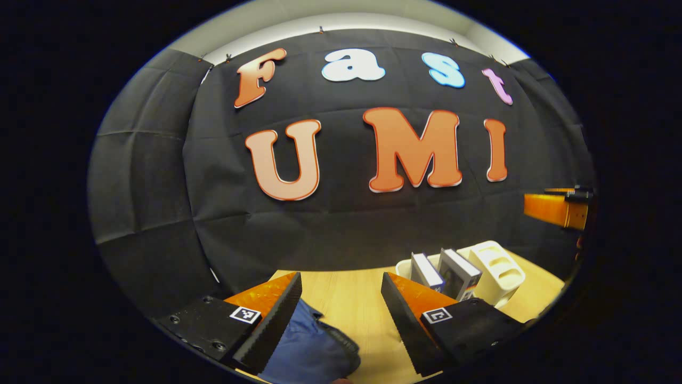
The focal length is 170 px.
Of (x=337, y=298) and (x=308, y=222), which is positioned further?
(x=308, y=222)

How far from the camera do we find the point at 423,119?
0.494 m

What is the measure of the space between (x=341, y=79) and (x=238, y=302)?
27.79 inches

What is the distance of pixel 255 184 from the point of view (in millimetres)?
648

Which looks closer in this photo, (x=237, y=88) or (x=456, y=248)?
(x=237, y=88)

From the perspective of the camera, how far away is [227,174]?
1.972ft

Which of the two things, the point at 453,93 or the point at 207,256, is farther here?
the point at 207,256

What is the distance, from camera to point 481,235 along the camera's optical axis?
1.912 ft

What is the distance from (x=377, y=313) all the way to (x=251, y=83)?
110.4 cm

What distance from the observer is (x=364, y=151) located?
1.835 feet

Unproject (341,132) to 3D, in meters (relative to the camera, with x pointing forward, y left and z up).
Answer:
(0.549, -0.009, 0.250)

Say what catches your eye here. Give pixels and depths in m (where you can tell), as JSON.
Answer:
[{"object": "wooden table", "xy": [351, 298], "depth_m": 0.516}, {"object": "white bookshelf rack", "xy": [498, 269]}, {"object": "blue schoolbag", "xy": [309, 346]}]

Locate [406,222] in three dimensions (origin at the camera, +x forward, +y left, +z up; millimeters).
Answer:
(625, -265, -116)

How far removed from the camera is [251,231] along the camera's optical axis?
2.278 ft

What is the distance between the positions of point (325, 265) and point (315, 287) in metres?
0.146

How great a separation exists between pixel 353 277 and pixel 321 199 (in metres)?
0.402

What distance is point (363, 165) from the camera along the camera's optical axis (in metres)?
0.575

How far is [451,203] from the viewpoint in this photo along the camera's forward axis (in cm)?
58.2
